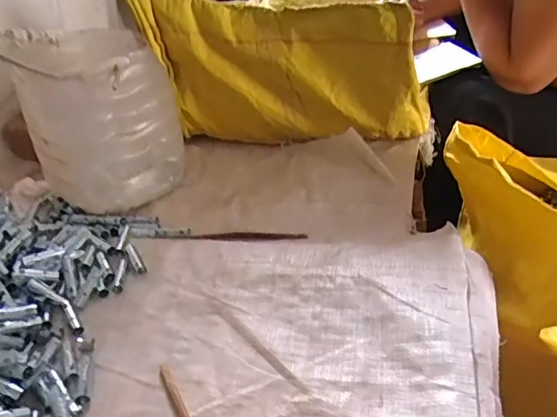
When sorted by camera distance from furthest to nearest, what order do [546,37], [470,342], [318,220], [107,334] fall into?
[546,37], [318,220], [107,334], [470,342]

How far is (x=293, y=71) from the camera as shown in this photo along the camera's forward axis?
0.588 meters

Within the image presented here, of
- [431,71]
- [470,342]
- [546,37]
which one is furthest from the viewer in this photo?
[431,71]

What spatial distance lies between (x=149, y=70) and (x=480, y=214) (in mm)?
393

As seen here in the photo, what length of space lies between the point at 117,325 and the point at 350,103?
0.340 metres

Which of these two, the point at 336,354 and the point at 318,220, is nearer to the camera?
the point at 336,354

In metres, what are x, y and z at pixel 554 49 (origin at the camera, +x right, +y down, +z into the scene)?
(0.365, -0.210, 0.654)

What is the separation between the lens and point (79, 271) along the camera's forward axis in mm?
529

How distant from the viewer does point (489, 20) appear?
0.649 metres

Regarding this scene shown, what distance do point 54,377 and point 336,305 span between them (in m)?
0.236

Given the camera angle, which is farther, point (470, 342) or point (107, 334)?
point (107, 334)

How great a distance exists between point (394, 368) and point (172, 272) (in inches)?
9.38

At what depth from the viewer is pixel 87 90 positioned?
521 millimetres

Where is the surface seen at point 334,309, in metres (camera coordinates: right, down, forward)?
(0.049, 0.087, 0.451)

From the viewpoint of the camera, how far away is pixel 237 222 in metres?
0.590

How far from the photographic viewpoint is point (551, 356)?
1.668 feet

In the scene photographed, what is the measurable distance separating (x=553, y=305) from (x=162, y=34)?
1.648 feet

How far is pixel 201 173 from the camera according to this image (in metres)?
0.670

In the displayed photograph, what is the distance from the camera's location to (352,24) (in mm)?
543

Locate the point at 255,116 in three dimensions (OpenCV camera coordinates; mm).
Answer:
(-28, -115, 651)

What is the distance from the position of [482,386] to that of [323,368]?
12.1 cm

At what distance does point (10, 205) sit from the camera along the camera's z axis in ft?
2.140

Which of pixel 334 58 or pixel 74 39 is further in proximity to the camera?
pixel 74 39
